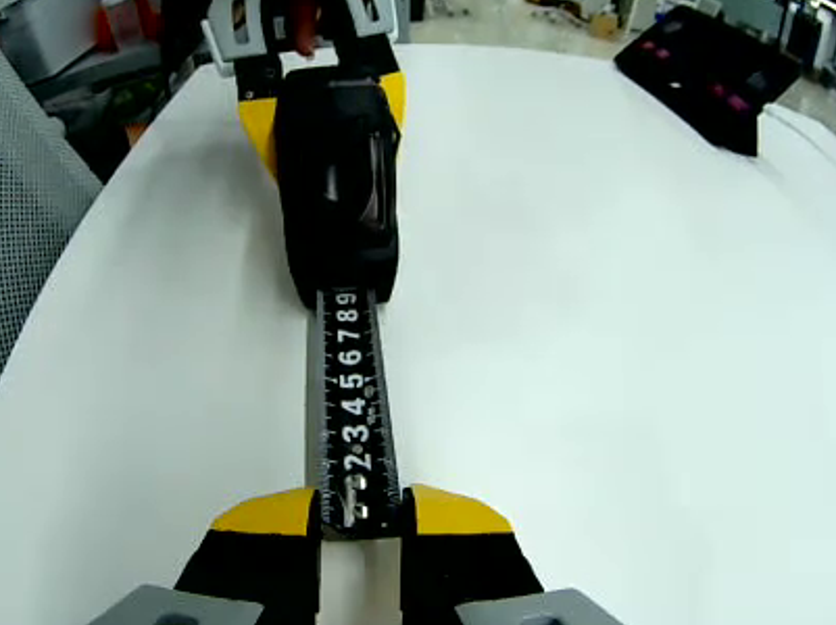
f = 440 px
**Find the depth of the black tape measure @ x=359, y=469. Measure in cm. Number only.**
11.6

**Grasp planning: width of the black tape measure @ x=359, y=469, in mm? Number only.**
20

